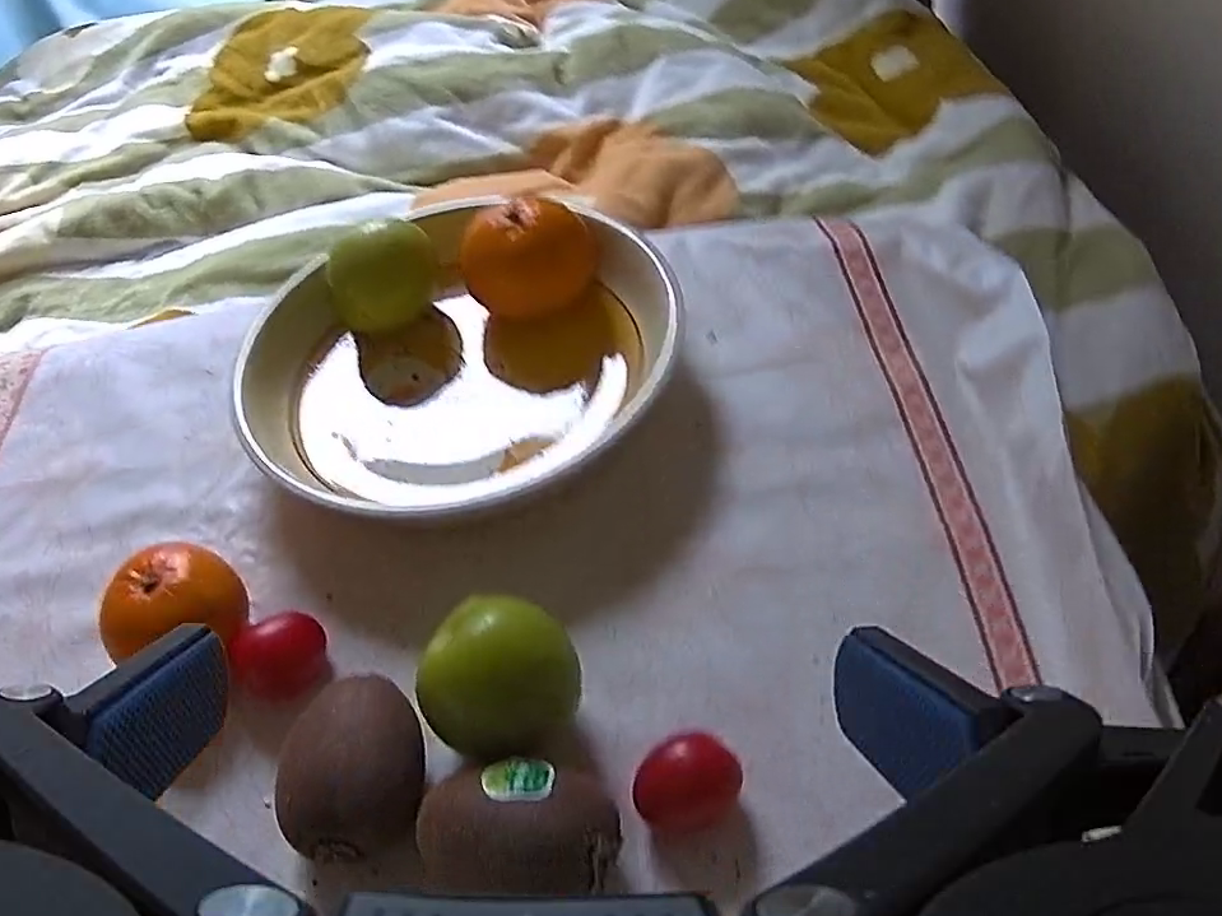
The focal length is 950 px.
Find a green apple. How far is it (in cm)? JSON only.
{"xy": [498, 670], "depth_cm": 27.8}
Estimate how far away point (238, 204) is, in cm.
92.5
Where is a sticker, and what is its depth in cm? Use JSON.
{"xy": [512, 780], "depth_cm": 25.8}
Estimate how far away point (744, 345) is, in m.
0.417
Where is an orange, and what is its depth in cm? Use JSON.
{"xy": [173, 584], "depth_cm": 32.5}
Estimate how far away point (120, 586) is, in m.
0.328
